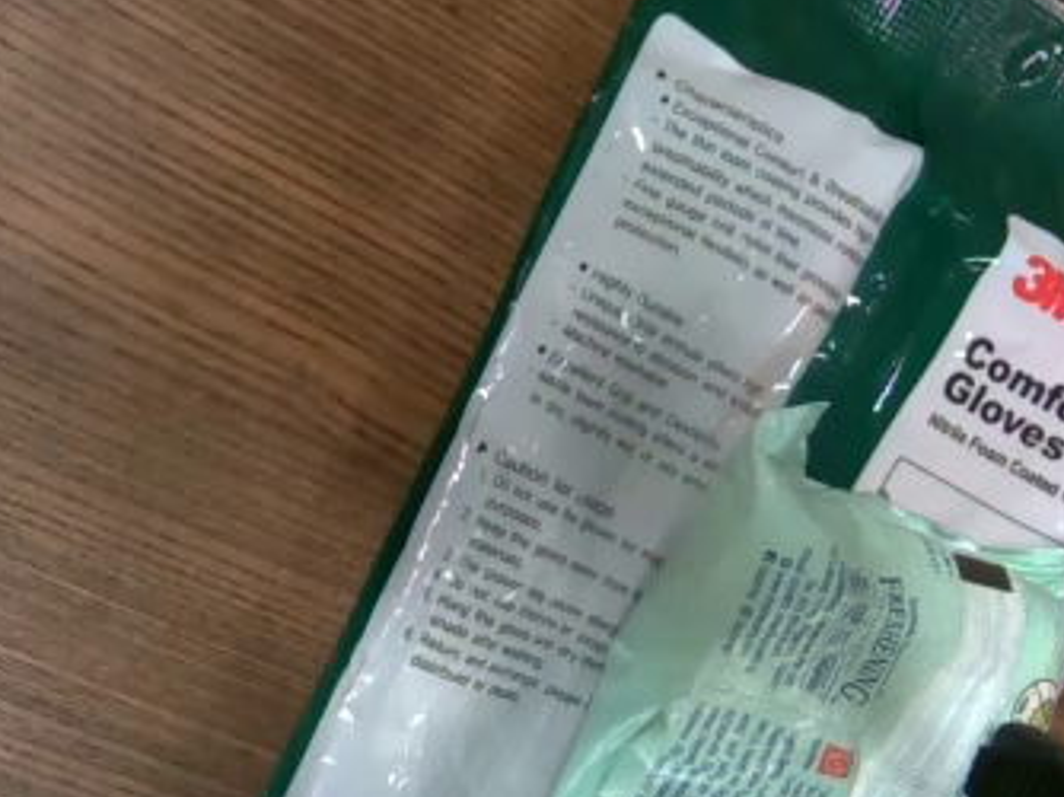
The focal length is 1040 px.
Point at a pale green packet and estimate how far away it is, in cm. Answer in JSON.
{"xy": [839, 642], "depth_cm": 15.1}
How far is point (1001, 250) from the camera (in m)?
0.180
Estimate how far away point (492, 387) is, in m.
0.179
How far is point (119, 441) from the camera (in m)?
0.174
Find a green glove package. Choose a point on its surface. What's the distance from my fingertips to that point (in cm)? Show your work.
Where the fingertips would meet: at (434, 789), depth: about 9.5 cm
Green glove package: at (925, 212), depth: about 18.0 cm
Ahead = object depth - fingertip depth = 18.0 - 9.5 = 8.5 cm
Right of the fingertips: about 8.5 cm
Down from the fingertips: about -7.1 cm
Distance = sqrt(ahead^2 + right^2 + down^2) = sqrt(8.5^2 + 8.5^2 + (-7.1)^2) = 14.0 cm
